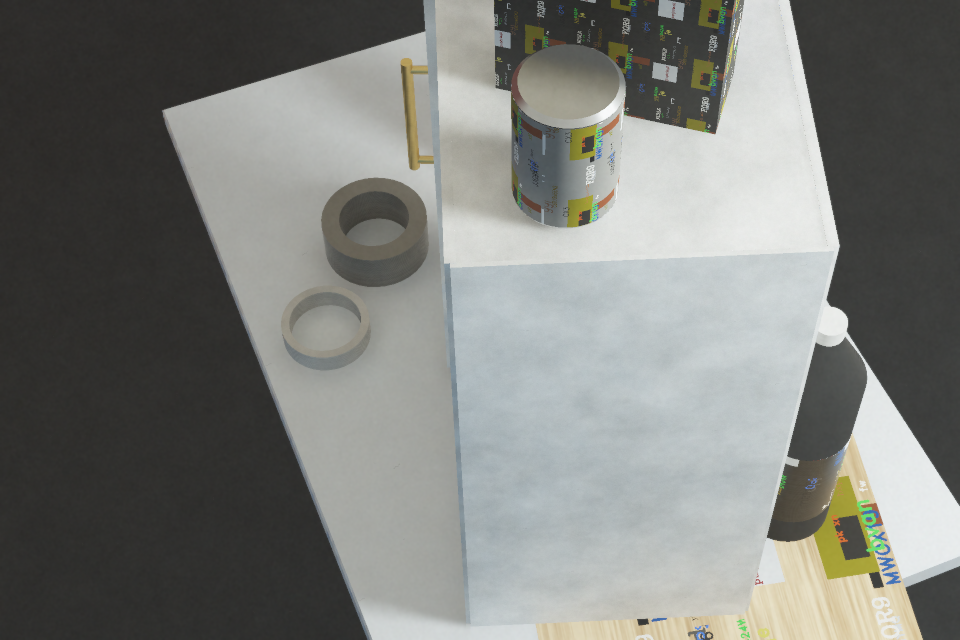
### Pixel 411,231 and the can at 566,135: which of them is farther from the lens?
That's pixel 411,231.

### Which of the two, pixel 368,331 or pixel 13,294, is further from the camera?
Pixel 13,294 sits farther back.

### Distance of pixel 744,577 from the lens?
1.54 m from the camera.

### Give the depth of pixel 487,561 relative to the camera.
1.49 m, roughly.

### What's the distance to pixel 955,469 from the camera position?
2.45 m, roughly.

